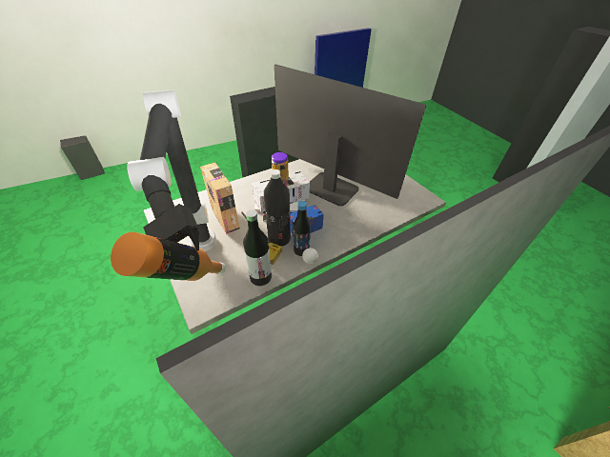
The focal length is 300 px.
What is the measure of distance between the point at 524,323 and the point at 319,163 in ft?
5.476

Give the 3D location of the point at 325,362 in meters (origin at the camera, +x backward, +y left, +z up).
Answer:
(-0.652, -0.044, -0.287)

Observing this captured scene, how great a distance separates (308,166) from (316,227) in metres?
0.465

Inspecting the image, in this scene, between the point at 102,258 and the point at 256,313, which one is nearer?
the point at 256,313

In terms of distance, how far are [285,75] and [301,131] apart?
0.750 ft

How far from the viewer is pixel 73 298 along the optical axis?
1.976 metres

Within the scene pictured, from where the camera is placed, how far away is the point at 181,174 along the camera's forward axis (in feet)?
3.087

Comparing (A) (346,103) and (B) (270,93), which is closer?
(A) (346,103)

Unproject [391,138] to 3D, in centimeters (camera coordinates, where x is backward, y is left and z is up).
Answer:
(-109.4, -31.0, 32.3)

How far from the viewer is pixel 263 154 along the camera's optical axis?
2.614m

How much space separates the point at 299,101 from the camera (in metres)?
1.237

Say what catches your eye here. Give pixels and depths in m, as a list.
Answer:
- box (220, 197): 1.084 m
- bottle (277, 209): 1.034 m
- jar (280, 165): 1.176 m

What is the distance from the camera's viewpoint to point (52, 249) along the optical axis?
2261 millimetres

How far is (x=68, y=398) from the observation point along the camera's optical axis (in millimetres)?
1565

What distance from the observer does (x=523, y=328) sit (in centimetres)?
187.9

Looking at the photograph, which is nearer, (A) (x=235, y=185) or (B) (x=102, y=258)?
(A) (x=235, y=185)

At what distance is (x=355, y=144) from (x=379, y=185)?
0.636ft

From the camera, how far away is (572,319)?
75.98 inches
